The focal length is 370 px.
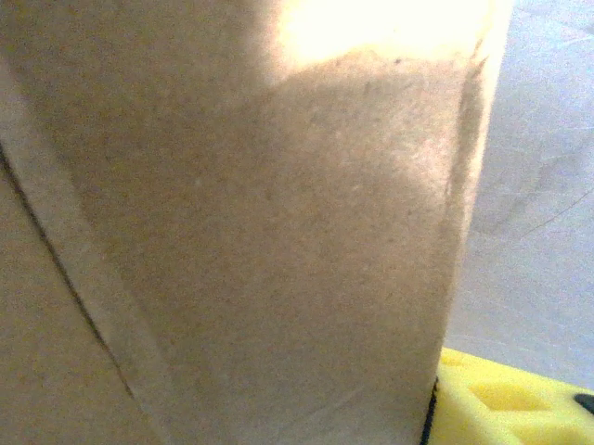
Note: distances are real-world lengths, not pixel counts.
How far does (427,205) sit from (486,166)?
0.143m

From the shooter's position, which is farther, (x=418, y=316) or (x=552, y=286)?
(x=552, y=286)

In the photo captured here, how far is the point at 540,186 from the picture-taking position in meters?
0.155

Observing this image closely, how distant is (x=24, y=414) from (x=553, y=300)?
188 mm

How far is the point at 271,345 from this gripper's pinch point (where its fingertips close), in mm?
39

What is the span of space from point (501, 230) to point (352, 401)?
0.145 meters

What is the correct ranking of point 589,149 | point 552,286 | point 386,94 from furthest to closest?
point 552,286 → point 589,149 → point 386,94

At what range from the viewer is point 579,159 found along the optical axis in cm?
14.1

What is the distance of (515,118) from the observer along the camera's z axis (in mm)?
159

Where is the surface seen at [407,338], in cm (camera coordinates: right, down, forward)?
(2.0, 2.0, 6.2)

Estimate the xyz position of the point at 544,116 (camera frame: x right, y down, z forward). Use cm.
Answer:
(10.4, -4.4, 14.9)

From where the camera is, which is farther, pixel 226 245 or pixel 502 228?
pixel 502 228

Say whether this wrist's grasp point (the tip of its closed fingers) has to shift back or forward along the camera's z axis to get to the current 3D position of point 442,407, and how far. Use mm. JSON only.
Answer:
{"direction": "back", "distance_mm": 26}

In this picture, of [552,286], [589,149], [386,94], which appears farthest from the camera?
[552,286]

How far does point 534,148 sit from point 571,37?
1.67 inches

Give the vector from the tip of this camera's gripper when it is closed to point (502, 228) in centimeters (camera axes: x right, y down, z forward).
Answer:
(9.9, -3.3, 8.1)

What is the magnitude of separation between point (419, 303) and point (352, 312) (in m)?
0.012

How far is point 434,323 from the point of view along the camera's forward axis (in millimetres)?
62

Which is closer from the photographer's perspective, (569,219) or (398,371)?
(398,371)

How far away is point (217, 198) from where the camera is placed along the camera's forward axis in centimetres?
4.8

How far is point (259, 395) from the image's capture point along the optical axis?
0.197ft

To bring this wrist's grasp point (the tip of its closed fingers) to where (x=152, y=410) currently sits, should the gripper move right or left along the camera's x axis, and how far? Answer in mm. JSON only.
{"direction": "left", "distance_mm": 23}

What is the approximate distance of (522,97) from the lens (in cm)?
15.5

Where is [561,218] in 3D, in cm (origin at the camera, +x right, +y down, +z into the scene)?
(11.2, -0.2, 15.1)

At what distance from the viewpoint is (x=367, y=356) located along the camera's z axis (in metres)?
0.062

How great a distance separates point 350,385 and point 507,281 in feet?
0.485

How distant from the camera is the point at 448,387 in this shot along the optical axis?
6.7cm
